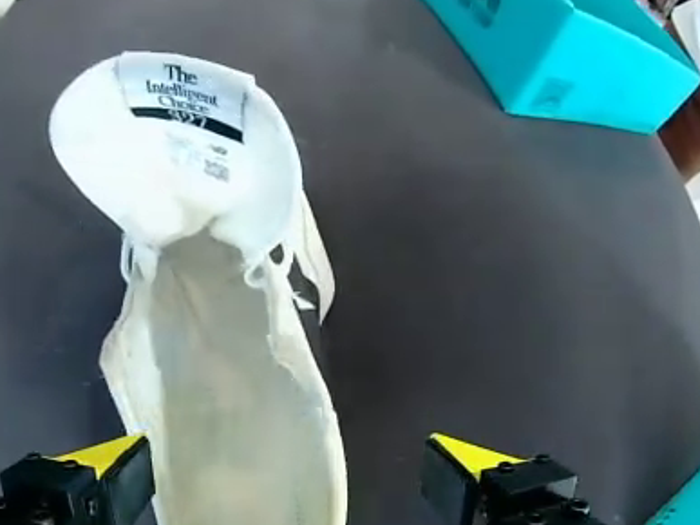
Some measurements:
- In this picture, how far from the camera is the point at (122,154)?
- 10.0cm.
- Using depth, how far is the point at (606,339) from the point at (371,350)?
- 20.9cm.
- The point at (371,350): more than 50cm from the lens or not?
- No.
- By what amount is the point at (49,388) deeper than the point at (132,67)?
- 10.7cm.
